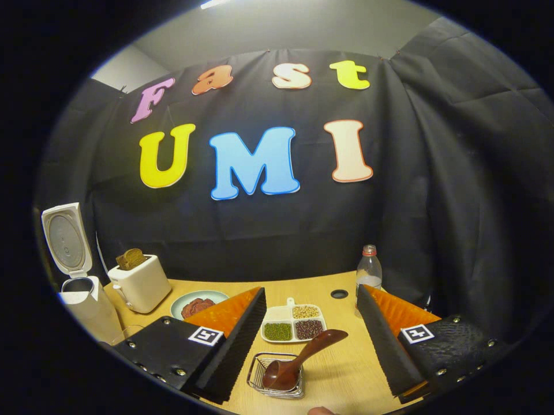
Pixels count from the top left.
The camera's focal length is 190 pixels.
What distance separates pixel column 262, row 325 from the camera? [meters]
Estimated at 0.375 meters.

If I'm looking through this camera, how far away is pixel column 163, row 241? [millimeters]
Maybe 721 millimeters.

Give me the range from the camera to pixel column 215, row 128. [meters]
It's 0.713 meters away.

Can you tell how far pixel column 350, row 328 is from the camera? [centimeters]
Maybe 32.1 centimeters.

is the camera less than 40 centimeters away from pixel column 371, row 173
No

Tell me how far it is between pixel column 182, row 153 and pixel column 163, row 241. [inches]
17.7 inches or so.

